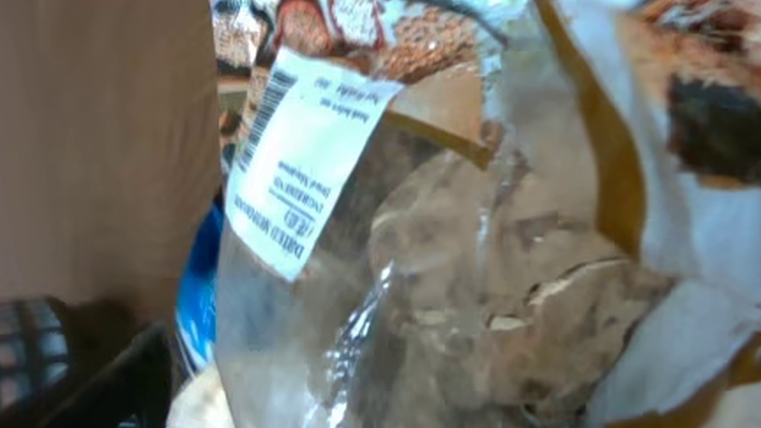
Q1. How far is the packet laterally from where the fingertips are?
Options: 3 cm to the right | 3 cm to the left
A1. 3 cm to the right

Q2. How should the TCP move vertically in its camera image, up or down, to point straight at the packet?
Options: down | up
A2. up

